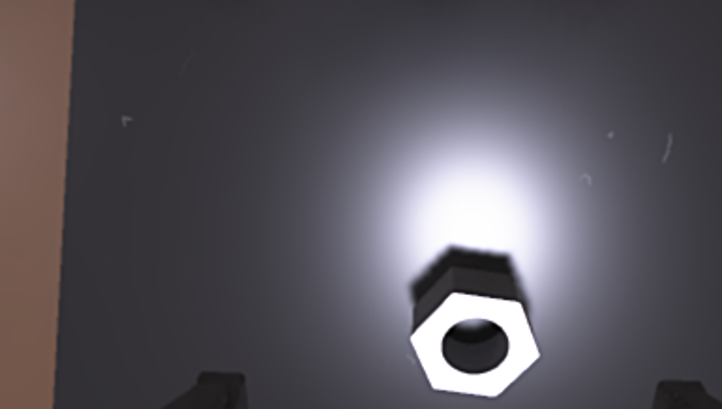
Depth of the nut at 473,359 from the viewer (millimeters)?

around 274 millimeters

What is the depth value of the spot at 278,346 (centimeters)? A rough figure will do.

around 29 centimeters

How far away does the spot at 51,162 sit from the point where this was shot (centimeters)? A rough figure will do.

around 27 centimeters

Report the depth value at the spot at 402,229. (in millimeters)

around 267 millimeters

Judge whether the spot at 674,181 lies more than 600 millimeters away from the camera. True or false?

false

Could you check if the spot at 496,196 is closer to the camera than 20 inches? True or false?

true

